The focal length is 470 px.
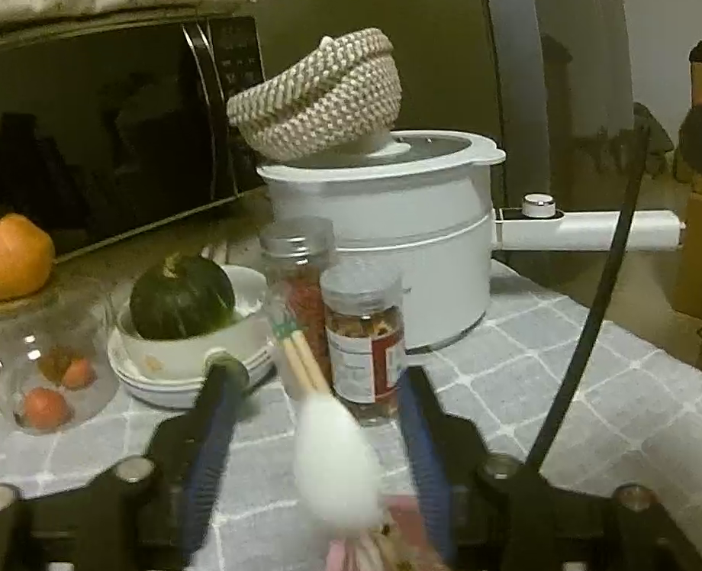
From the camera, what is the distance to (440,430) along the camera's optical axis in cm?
9.5

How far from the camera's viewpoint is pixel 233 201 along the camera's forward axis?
0.58 metres

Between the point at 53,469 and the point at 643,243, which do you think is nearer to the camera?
the point at 53,469

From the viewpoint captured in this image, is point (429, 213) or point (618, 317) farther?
point (618, 317)

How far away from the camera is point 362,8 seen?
0.63 meters

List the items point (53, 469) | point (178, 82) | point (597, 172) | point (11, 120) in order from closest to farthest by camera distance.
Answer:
point (53, 469)
point (11, 120)
point (178, 82)
point (597, 172)

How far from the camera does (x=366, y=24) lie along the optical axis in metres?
0.64

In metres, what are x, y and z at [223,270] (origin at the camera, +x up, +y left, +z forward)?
(0.013, 0.117, 0.421)

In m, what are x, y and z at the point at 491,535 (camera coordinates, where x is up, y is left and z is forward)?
(-0.043, -0.025, 0.069)

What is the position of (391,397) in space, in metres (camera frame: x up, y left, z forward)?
(-0.084, -0.031, 0.346)

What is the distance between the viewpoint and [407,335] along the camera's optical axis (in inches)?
16.19

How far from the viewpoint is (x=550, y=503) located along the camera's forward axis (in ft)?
0.23

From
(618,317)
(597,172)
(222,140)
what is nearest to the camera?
(222,140)

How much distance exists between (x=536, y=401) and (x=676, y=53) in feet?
8.66

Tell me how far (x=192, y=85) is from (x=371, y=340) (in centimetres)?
37.8

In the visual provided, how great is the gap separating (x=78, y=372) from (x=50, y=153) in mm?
222

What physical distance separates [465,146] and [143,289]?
12.94 inches

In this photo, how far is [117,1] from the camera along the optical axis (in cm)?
38.9

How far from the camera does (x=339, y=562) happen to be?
144 mm

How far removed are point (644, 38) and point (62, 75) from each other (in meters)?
2.79

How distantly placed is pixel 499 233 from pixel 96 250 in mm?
424

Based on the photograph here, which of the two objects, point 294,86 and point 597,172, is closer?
point 294,86

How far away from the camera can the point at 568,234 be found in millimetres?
416
